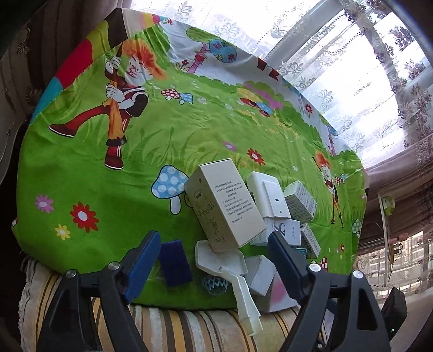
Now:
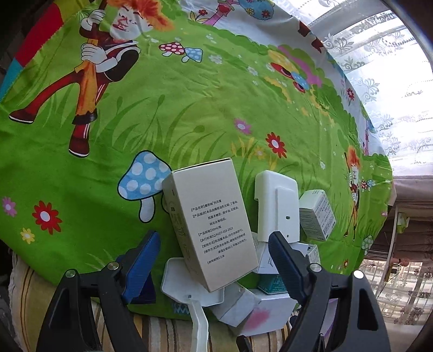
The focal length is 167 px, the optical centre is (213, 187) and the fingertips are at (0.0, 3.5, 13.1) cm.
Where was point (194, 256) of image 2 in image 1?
[223, 220]
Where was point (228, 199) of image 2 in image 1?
[235, 181]
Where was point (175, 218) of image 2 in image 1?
[202, 201]
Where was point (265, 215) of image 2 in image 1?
[260, 200]
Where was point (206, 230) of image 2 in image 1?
[227, 199]
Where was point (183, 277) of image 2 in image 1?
[212, 256]
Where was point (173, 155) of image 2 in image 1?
[188, 167]
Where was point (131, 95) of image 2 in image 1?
[150, 127]
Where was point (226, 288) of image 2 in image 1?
[246, 259]
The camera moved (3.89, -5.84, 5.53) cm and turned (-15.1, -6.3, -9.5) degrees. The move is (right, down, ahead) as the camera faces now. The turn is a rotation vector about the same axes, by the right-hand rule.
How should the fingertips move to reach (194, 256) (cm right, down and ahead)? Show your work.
Same point in image 1: (223, 220)
Lens distortion: small
Without the rotation = (223, 220) rotated by (15.1, 6.3, 9.5) degrees = (239, 179)
Parallax in y = 179 - 256 = -77 px
Pixels from centre = 179 - 187 = -8 px
Depth = (focal length * move down - pixels from centre * move ahead) / parallax = (167 * (-5.84) - (-8) * 5.53) / (-77) = (-975.28 - (-44.24)) / (-77) = -931.04 / (-77) = 12.1 cm
Right of the camera ~ -1.5 cm
Down from the camera ~ 5.3 cm
Offset = (right, down, depth) - fingertips = (-1.5, 5.3, 12.1) - (0.0, 3.5, 13.1) = (-1.5, 1.8, -1.0) cm
Would the fingertips close on that exact spot? maybe
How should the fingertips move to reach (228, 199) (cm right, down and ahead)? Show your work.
Same point in image 1: (235, 181)
Lens distortion: small
Without the rotation = (235, 181) rotated by (15.1, 6.3, 9.5) degrees = (260, 141)
Parallax in y = 141 - 199 = -58 px
Pixels from centre = 141 - 187 = -46 px
Depth = (focal length * move down - pixels from centre * move ahead) / parallax = (167 * (-5.84) - (-46) * 5.53) / (-58) = (-975.28 - (-254.38)) / (-58) = -720.9 / (-58) = 12.4 cm
Right of the camera = (x - centre x) * depth / focal length = (228 - 213) * 12.4 / 167 = 1.1 cm
Down from the camera = (y - centre y) * depth / focal length = (199 - 187) * 12.4 / 167 = 0.9 cm
Offset = (right, down, depth) - fingertips = (1.1, 0.9, 12.4) - (0.0, 3.5, 13.1) = (1.1, -2.6, -0.7) cm
Would the fingertips close on that exact spot? no
